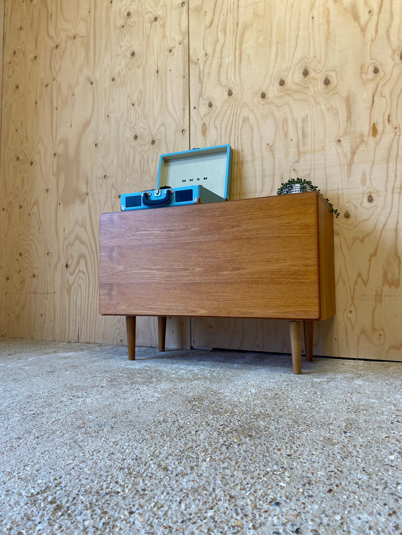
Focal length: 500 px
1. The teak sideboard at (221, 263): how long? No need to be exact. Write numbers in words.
Three feet.
